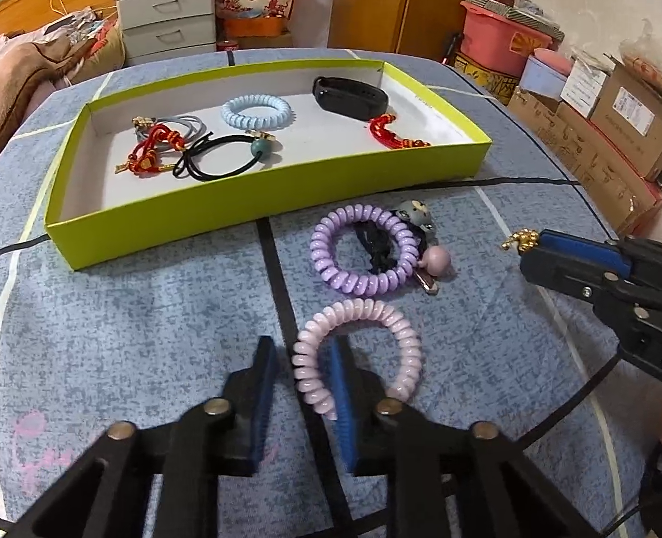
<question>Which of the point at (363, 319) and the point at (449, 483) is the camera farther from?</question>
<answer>The point at (363, 319)</answer>
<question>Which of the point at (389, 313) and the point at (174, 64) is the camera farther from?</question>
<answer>The point at (174, 64)</answer>
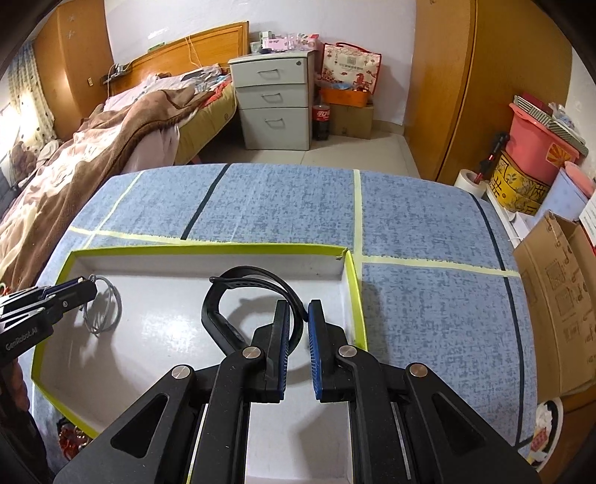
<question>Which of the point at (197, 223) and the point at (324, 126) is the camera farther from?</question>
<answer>The point at (324, 126)</answer>
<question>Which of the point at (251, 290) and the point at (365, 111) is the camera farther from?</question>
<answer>The point at (365, 111)</answer>
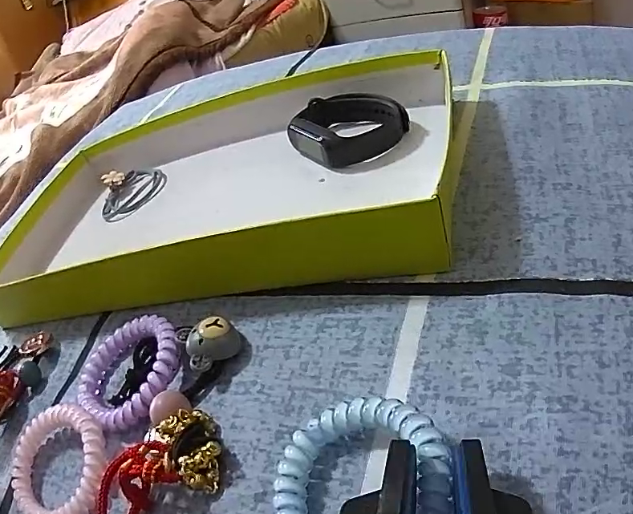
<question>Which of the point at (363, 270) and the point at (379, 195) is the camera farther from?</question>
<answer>The point at (379, 195)</answer>
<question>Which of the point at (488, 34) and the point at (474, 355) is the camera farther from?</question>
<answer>The point at (488, 34)</answer>
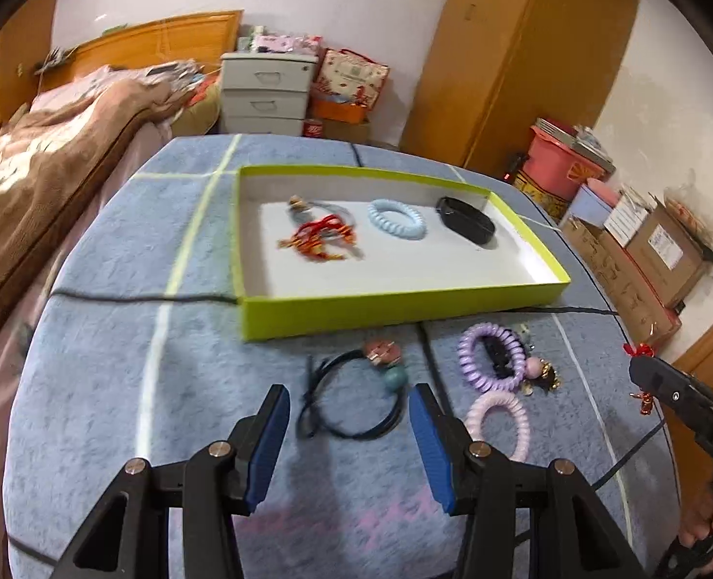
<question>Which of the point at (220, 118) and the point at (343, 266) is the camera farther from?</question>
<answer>The point at (220, 118)</answer>
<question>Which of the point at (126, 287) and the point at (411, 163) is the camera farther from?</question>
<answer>The point at (411, 163)</answer>
